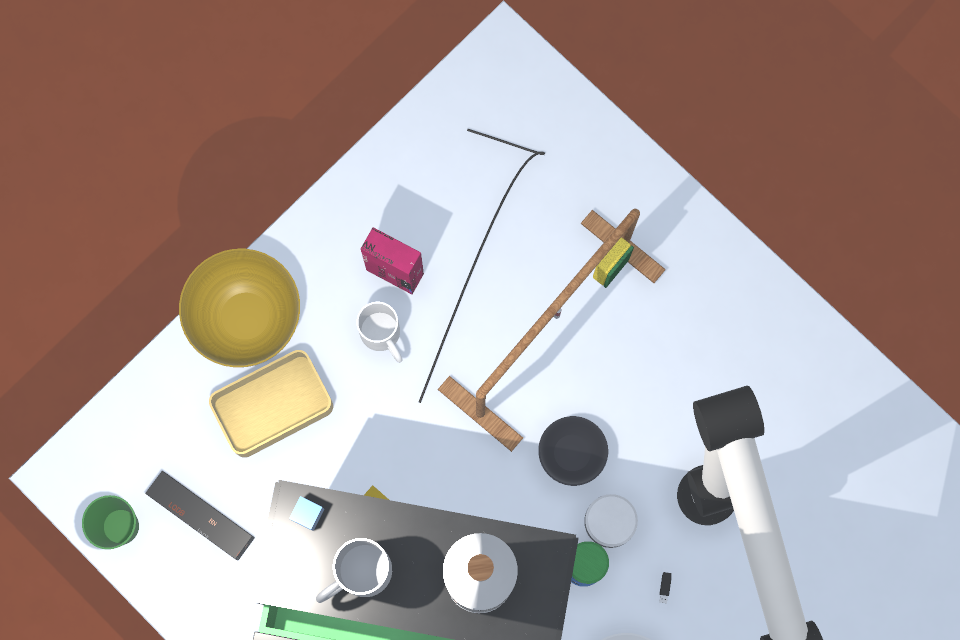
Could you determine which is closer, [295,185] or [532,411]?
[532,411]

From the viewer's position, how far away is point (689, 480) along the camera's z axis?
2721mm

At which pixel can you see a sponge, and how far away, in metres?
(613, 262), 2.785 metres

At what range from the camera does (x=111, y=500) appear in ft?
9.139

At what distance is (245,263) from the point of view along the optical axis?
289.5cm

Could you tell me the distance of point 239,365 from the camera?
2.840 metres

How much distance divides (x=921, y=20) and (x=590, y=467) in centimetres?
143.9

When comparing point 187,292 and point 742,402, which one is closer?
point 742,402

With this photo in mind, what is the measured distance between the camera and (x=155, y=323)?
3580 mm

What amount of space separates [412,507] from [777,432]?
32.61 inches

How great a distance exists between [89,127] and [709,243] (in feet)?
4.690

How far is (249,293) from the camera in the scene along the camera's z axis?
2.920 meters

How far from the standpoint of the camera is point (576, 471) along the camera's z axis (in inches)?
112.79

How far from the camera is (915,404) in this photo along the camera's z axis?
2893 millimetres

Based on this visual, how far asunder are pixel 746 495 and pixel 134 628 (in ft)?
4.922

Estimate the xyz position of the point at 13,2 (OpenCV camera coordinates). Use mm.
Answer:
(-993, -676, 3710)

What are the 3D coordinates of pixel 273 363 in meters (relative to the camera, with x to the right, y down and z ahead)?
(-0.338, 0.071, 2.852)

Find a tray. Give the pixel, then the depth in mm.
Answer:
(271,403), 2886 mm
